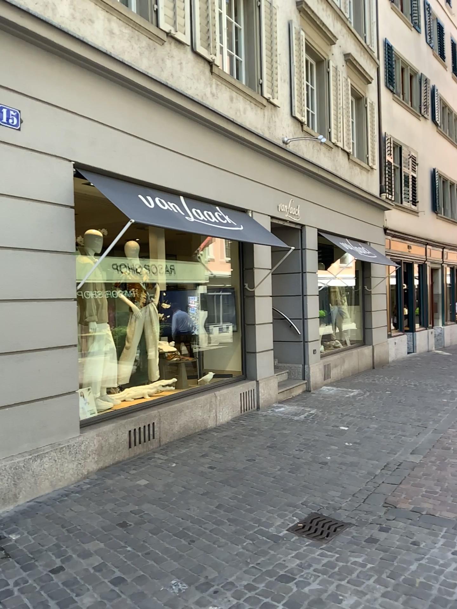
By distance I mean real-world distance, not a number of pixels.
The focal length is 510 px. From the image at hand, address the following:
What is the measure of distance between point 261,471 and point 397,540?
1.53 m

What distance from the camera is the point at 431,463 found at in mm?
4770

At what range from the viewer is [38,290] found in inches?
163

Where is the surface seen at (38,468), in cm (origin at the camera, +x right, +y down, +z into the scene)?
(-153, 133, 406)

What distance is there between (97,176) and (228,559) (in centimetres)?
331

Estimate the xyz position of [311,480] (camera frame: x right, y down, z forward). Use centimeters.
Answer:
(72, 156, 446)

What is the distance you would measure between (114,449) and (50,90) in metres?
3.26

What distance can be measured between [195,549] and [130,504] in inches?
32.9

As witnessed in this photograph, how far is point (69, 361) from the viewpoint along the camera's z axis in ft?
14.3

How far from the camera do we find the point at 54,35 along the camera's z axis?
412cm

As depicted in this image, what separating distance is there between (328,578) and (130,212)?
347 cm

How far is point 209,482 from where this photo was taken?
4348 mm

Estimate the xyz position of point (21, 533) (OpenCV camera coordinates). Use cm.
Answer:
(-142, 157, 347)

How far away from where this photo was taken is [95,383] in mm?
4801

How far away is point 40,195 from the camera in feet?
13.6

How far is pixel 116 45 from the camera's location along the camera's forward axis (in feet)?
15.2

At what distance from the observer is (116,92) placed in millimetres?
4812

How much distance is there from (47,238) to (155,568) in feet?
8.68
